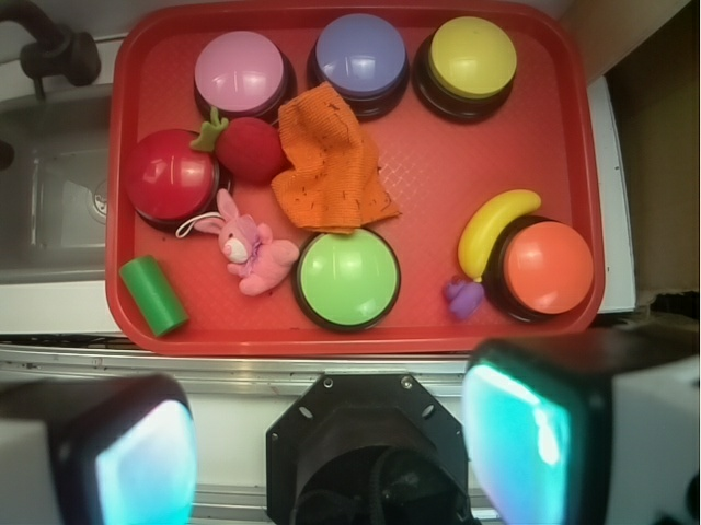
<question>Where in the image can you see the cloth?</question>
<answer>(331,164)</answer>
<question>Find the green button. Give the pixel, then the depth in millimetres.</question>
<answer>(348,278), 261 mm</answer>
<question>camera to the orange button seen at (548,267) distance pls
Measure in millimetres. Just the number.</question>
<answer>259</answer>
